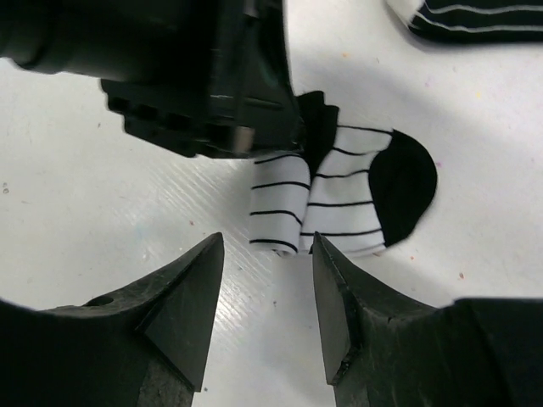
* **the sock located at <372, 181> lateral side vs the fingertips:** right
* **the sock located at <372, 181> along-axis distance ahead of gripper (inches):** 2
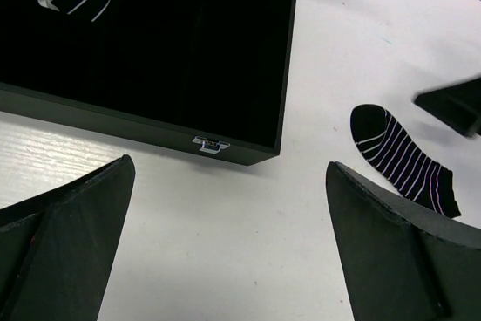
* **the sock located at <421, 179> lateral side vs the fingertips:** right
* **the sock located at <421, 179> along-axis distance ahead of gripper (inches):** 6
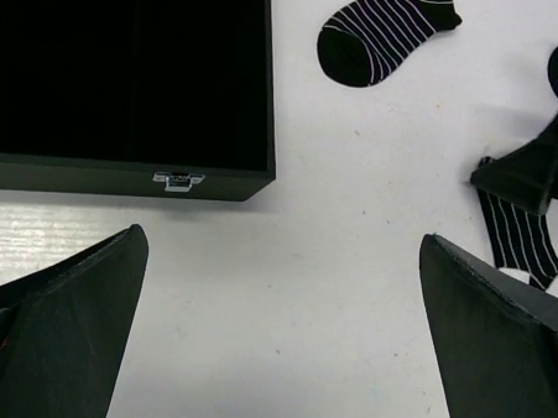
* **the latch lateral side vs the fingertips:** left
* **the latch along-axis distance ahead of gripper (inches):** 5
